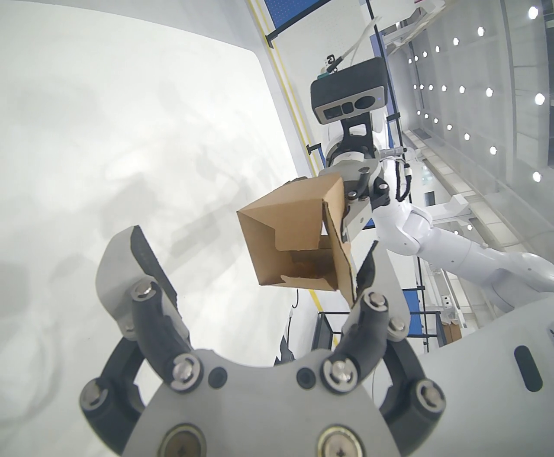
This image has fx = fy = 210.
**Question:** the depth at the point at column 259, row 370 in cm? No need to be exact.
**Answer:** 6

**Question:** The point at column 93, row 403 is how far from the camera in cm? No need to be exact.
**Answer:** 6

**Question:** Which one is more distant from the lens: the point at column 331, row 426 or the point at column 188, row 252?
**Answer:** point at column 188, row 252

